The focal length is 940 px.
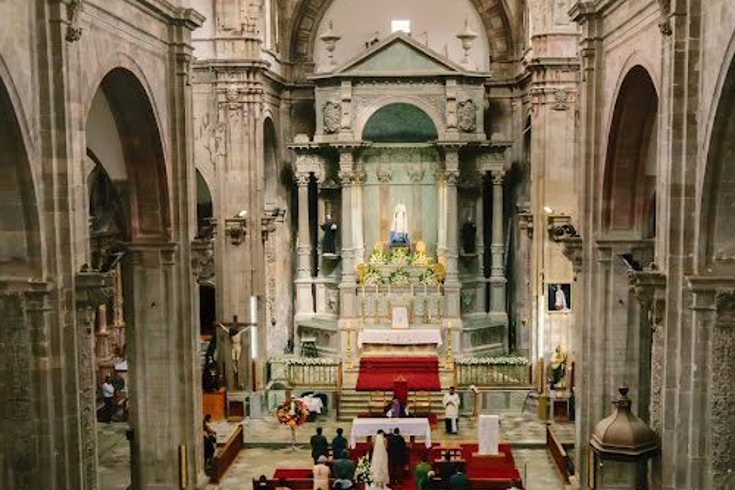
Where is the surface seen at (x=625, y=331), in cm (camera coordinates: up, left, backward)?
(-160, -474, -1707)

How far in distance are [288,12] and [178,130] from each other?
16808 millimetres

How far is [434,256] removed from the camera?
32.6m

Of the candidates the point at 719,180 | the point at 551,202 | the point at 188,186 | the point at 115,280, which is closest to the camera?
the point at 719,180

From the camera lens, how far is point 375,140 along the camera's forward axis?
32711 millimetres

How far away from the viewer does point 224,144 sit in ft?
89.5

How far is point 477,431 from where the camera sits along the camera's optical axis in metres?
24.6

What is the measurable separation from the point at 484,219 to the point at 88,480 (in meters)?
23.1

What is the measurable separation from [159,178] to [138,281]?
195cm

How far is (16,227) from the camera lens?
11662 mm

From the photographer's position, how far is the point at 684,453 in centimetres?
1154

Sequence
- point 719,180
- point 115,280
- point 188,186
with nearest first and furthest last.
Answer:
point 719,180, point 188,186, point 115,280

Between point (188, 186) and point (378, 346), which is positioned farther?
point (378, 346)

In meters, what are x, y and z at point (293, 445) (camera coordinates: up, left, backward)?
(-5.02, 1.86, -23.29)

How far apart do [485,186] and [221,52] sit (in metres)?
10.9

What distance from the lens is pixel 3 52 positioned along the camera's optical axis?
10943mm

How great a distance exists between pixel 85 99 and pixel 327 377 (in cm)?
1593

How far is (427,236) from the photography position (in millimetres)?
32902

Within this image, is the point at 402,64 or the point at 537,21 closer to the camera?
the point at 537,21

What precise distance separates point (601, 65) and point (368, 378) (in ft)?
43.8

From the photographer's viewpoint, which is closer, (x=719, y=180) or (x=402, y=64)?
(x=719, y=180)

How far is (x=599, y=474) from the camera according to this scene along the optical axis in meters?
17.7

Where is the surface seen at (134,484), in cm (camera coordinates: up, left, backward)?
(-463, 450, -1791)
